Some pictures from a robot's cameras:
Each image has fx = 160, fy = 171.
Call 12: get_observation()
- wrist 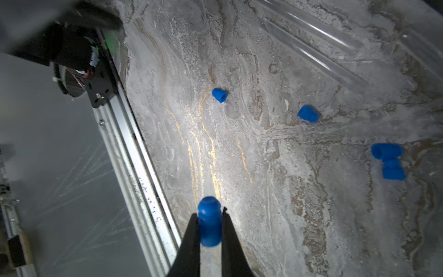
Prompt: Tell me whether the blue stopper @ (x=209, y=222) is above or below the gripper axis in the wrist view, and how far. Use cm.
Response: up: 0.9 cm

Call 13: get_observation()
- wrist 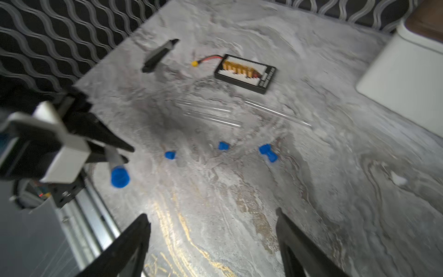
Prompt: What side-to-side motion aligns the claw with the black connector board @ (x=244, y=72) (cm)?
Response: right: 7.0 cm

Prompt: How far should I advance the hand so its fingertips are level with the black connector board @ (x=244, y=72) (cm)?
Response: 35.0 cm

